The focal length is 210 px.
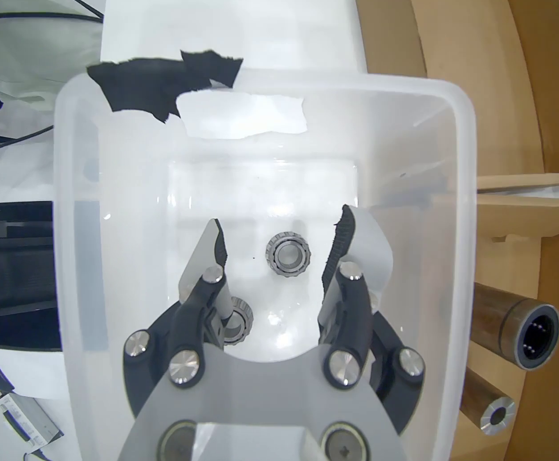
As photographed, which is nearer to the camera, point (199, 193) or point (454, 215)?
point (454, 215)

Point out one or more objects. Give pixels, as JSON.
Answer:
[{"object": "clear tub", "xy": [461, 181]}, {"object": "little metal ring", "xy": [288, 255]}]

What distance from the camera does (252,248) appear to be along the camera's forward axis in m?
0.188

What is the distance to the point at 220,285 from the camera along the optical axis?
85 millimetres

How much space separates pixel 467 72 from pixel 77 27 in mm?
496

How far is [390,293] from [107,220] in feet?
0.777

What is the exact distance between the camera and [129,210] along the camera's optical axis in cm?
17.8

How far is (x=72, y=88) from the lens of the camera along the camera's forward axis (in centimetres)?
8.2

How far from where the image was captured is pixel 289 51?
0.182 m

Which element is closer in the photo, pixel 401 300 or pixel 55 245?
pixel 55 245

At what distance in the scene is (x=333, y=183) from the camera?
0.190 m

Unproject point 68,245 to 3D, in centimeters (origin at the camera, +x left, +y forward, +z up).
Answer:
(9.4, 8.8, -0.7)

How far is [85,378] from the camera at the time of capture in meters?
0.092

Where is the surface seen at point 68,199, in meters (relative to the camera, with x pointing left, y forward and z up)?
(0.094, 0.088, 0.014)

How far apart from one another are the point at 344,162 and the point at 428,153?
0.265 ft

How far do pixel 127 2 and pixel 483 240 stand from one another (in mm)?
412

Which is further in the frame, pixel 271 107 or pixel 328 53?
pixel 328 53

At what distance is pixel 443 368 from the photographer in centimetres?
10.7
